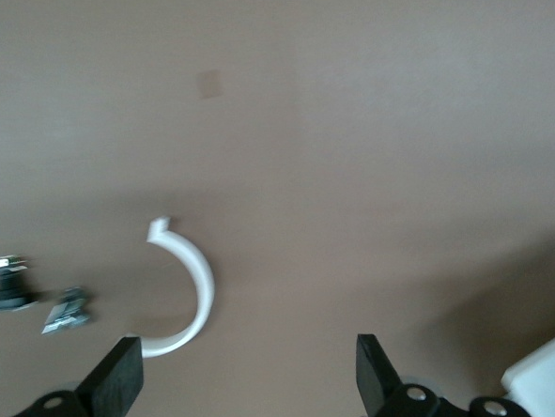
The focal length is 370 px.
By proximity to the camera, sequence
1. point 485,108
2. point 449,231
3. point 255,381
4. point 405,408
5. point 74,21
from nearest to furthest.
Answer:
point 405,408
point 74,21
point 485,108
point 449,231
point 255,381

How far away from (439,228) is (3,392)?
0.610 meters

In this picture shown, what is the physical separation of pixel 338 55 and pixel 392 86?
0.071m

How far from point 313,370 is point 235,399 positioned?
114mm

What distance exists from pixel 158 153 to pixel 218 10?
172mm

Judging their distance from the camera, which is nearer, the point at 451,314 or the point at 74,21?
the point at 74,21

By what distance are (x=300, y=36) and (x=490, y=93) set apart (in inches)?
9.06

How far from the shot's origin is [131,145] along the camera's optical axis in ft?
1.382

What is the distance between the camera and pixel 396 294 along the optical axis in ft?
1.546

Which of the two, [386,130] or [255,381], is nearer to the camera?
[386,130]

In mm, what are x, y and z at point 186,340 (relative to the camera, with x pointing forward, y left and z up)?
(463, 116, -169)

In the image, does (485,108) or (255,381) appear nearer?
(485,108)

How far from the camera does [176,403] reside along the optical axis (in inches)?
19.47

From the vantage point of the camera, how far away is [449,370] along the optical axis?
19.57 inches

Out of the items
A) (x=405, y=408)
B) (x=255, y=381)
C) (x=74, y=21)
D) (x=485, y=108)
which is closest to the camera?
(x=405, y=408)

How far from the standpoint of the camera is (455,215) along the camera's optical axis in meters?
0.451

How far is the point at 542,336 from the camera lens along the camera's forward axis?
1.607ft

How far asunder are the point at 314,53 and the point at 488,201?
0.279 meters

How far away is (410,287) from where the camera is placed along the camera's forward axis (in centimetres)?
47.0

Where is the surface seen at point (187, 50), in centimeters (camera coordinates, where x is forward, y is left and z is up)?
(40.2, 10.1, 17.6)

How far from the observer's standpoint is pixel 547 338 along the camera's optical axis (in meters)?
0.491

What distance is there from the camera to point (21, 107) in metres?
0.408

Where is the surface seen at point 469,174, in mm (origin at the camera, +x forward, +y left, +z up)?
(441, -232, 42)
